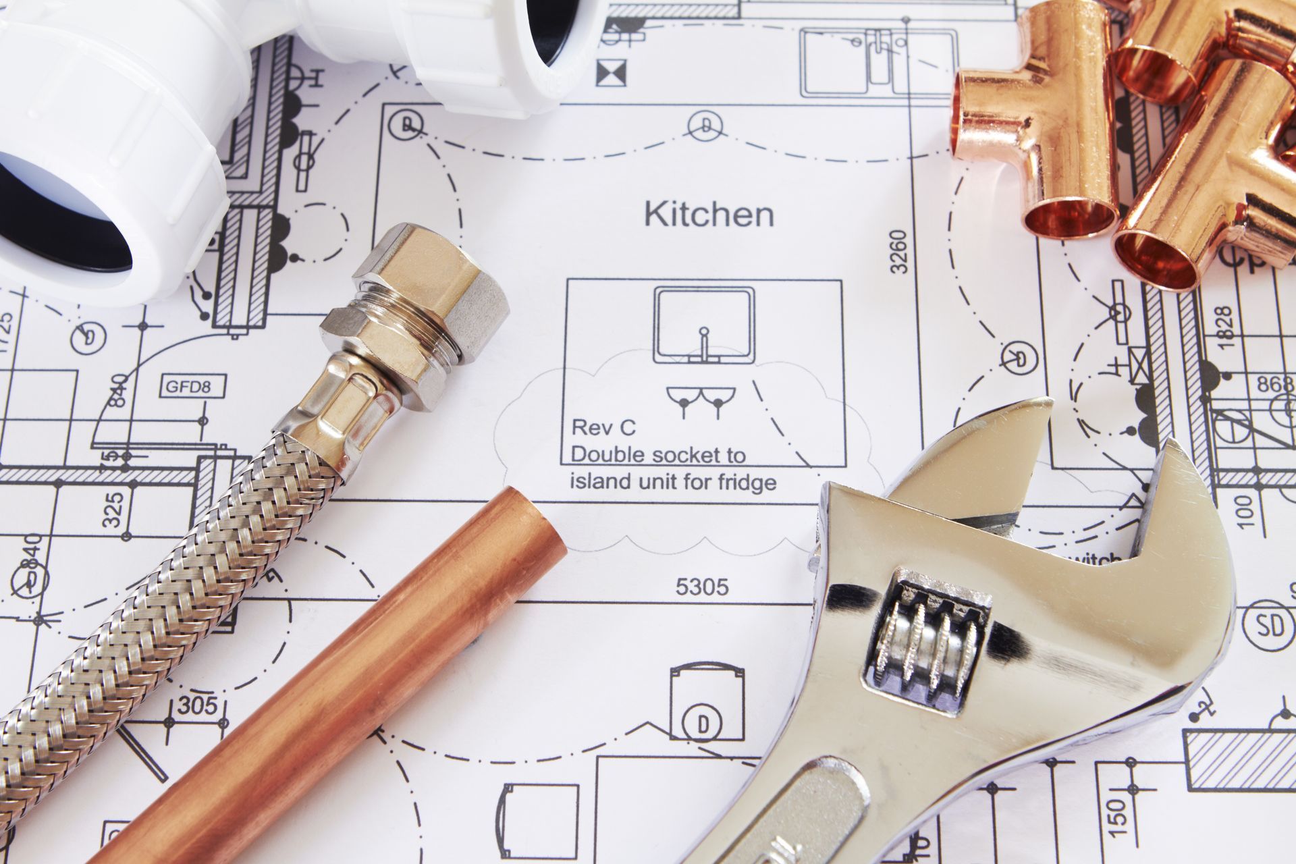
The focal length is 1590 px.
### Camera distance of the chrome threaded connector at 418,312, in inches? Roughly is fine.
11 inches

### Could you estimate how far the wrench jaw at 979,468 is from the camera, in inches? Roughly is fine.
10 inches

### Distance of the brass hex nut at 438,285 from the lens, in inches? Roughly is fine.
11 inches

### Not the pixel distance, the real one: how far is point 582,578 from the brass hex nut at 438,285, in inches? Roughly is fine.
2 inches

